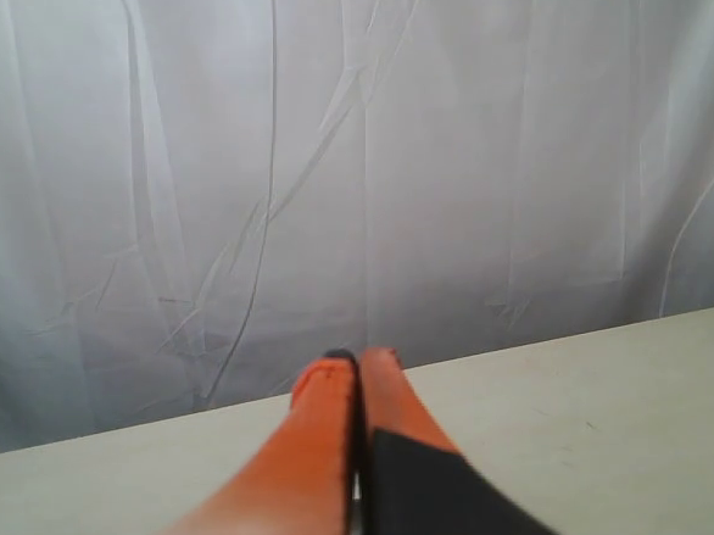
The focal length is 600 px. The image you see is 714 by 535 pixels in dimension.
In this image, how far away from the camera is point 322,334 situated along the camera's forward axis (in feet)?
3.071

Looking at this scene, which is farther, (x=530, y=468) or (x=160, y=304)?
(x=160, y=304)

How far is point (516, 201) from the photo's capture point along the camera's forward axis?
95.1 cm

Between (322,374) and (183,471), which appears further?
(183,471)

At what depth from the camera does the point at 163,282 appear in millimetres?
810

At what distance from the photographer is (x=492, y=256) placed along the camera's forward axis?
98.4 cm

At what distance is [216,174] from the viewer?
77.1cm

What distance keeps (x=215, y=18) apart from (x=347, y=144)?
9.15 inches

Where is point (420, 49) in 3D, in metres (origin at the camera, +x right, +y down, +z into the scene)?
(0.085, -0.291, 0.786)

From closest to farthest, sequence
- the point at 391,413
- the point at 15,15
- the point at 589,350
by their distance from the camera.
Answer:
the point at 391,413, the point at 15,15, the point at 589,350

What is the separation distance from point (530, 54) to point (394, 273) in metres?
0.376

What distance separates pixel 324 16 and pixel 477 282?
49.1 cm

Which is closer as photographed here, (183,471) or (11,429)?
(183,471)

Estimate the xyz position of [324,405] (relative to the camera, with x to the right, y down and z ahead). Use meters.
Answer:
(-0.005, 0.021, 0.093)

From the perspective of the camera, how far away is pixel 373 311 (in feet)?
3.115

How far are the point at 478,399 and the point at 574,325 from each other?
1.412ft

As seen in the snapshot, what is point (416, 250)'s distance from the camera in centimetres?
92.7

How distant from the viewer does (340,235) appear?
872 millimetres

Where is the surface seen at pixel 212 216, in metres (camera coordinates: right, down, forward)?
(-0.192, -0.068, 0.795)

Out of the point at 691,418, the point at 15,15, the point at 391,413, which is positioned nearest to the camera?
the point at 391,413

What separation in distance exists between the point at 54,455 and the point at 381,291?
0.486 meters

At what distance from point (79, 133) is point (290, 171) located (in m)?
0.258

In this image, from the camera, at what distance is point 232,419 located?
2.382 feet
